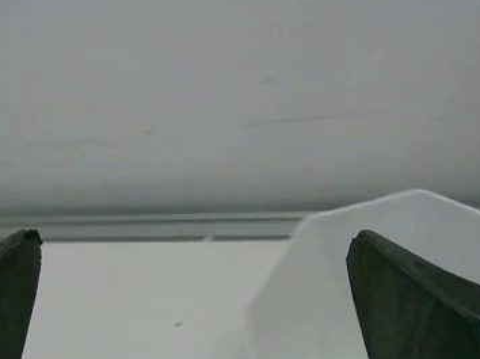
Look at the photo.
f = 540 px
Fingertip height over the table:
48.8 cm
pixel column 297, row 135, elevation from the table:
13.1 cm
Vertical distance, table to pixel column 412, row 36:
26.4 cm
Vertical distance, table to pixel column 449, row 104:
16.8 cm
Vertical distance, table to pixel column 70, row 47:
29.0 cm
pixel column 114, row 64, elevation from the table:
26.1 cm
